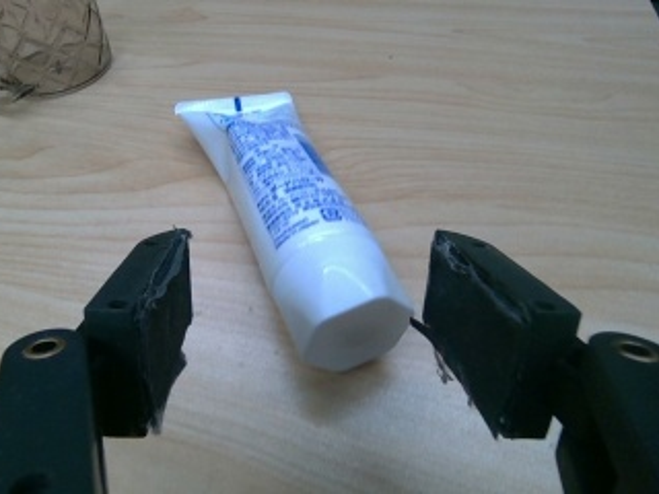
[INFO] breadth of the white toothpaste tube at (344,305): 36 millimeters
[INFO] farthest of the white toothpaste tube at (344,305) and the mug at (38,36): the mug
